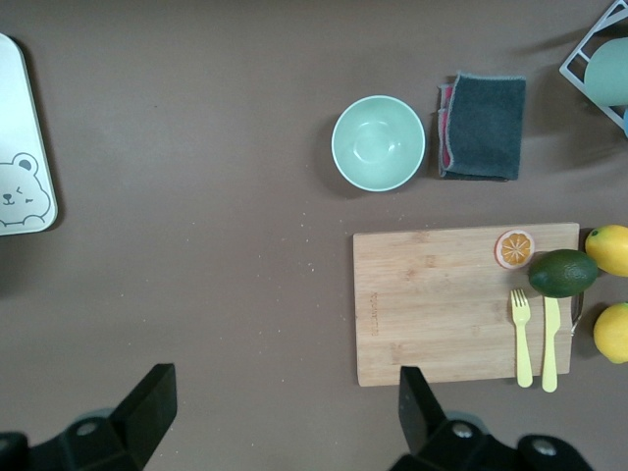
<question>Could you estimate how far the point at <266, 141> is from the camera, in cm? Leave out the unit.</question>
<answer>53.3</answer>
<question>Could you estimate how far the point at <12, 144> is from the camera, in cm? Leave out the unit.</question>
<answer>52.5</answer>
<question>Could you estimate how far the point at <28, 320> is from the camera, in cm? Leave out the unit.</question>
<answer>57.4</answer>
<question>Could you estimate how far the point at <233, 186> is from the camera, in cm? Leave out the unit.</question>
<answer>54.3</answer>
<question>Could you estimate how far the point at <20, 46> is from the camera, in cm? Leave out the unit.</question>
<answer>50.8</answer>
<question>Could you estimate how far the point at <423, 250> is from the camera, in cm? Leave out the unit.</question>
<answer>54.7</answer>
